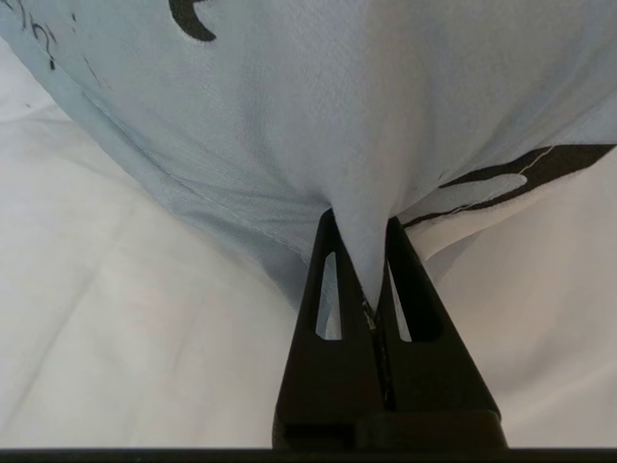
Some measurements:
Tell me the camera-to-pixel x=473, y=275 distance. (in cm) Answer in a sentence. The depth of pixel x=473, y=275 is 18.1 cm.
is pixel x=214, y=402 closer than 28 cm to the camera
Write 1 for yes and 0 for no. 1
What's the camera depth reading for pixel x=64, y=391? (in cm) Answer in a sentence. Pixel x=64, y=391 has a depth from the camera of 18.4 cm.
